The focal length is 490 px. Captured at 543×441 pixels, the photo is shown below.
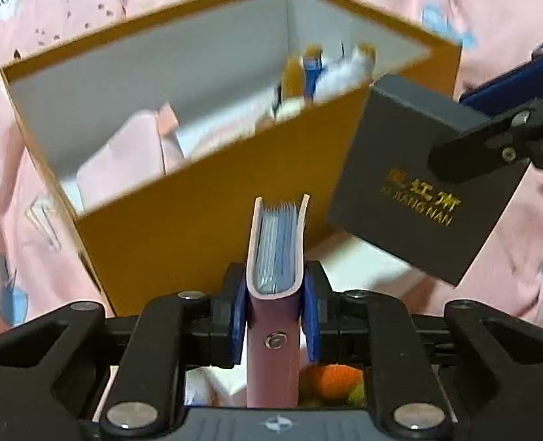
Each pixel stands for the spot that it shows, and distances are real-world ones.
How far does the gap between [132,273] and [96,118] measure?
21.7cm

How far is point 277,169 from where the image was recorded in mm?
281

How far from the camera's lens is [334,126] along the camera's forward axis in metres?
0.291

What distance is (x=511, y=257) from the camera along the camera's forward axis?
1.059ft

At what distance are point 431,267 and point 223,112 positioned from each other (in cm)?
30.8

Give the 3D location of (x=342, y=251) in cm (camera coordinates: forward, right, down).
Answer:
(32.6, 4.7, 2.1)

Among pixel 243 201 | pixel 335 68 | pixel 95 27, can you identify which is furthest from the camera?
pixel 95 27

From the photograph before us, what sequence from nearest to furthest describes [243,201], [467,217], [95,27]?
1. [467,217]
2. [243,201]
3. [95,27]

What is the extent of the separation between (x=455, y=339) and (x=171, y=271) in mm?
206

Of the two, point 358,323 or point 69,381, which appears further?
point 358,323

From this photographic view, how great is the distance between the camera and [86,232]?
0.735 feet

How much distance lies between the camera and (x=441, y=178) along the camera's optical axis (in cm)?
19.0

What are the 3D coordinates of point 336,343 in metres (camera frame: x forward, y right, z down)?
(0.103, 0.014, 0.027)

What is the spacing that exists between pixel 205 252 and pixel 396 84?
0.147 m

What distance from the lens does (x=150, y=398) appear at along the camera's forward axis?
0.226 ft

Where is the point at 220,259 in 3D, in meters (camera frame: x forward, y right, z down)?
(0.295, -0.031, 0.024)

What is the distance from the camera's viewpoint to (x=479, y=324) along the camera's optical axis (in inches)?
3.52

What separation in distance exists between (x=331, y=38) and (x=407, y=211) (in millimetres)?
290

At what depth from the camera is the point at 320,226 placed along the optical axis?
337 millimetres

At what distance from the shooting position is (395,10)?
48.7 centimetres

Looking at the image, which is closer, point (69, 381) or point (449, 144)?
point (69, 381)

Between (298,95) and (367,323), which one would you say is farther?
(298,95)

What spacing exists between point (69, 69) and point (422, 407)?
1.296ft
